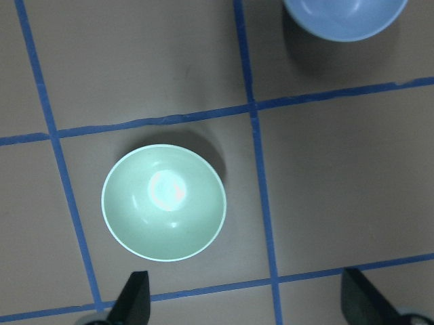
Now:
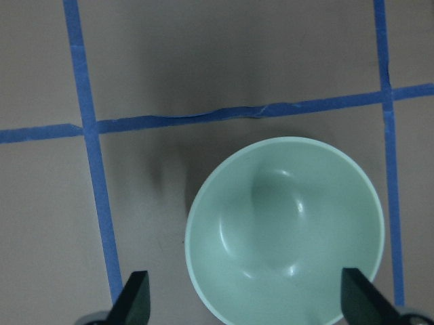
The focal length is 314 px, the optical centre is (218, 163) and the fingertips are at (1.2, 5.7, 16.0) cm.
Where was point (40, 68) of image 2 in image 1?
[19, 99]
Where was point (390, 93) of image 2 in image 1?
[255, 105]
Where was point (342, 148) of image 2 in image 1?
[222, 144]
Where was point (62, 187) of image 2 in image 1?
[40, 170]
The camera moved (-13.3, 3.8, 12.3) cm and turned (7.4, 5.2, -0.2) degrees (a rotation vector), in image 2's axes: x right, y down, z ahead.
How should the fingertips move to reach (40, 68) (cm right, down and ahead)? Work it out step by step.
Match in image 1: (19, 99)
Lens distortion: small
Corrected for the turn = (19, 99) rotated by (-7.4, -5.2, 0.2) degrees = (-19, 137)
Shift in y = 137 − 68 = 69 px
Pixels from centre = 137 − 163 = -26 px
Depth = (focal length × move down − pixels from centre × move ahead) / shift = (314 × 3.8 − (-26) × 12.3) / 69 = (1193.2 − (-319.8)) / 69 = 1513 / 69 = 21.9 cm
Right of the camera = (x − centre x) × depth / focal length = (40 − 218) × 21.9 / 314 = -12.4 cm
Down from the camera = (y − centre y) × depth / focal length = (68 − 163) × 21.9 / 314 = -6.6 cm
From the fingertips = (right, down, depth) − fingertips = (-12.4, -6.6, 21.9) − (1.2, 5.7, 16.0) = (-13.6, -12.3, 5.9) cm
Between the fingers? no
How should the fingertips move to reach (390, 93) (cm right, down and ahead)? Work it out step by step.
Match in image 1: (255, 105)
Lens distortion: small
Corrected for the turn = (255, 105) rotated by (-7.4, -5.2, 0.2) degrees = (226, 147)
Shift in x = 226 − 390 = -164 px
Pixels from centre = 226 − 218 = 8 px
Depth = (focal length × move right − pixels from centre × move ahead) / shift = (314 × (-13.3) − 8 × 12.3) / (-164) = (-4176.2 − 98.4) / (-164) = -4274.6 / (-164) = 26.1 cm
Right of the camera = (x − centre x) × depth / focal length = (390 − 218) × 26.1 / 314 = 14.3 cm
Down from the camera = (y − centre y) × depth / focal length = (93 − 163) × 26.1 / 314 = -5.8 cm
From the fingertips = (right, down, depth) − fingertips = (14.3, -5.8, 26.1) − (1.2, 5.7, 16.0) = (13.1, -11.5, 10.1) cm
Between the fingers? no
